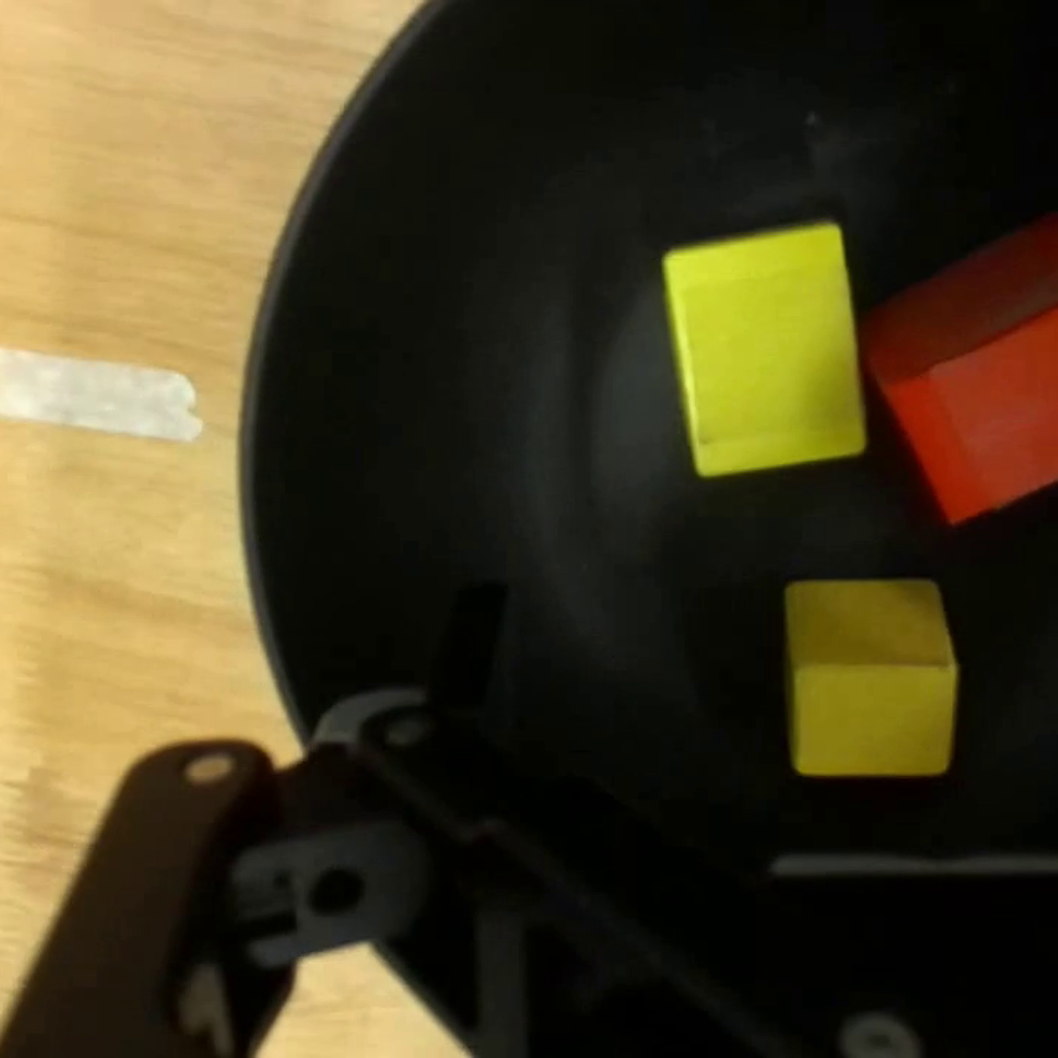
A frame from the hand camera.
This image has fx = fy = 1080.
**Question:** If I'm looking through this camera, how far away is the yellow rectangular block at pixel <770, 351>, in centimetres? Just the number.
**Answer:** 17.0

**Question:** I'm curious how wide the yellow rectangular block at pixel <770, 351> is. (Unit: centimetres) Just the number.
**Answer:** 2.8

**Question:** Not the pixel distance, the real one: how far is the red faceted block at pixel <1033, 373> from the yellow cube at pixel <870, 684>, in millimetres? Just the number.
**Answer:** 57

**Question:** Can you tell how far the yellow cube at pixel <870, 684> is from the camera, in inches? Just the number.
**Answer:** 7.1

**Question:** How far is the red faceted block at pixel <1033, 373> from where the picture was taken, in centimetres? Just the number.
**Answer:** 15.7

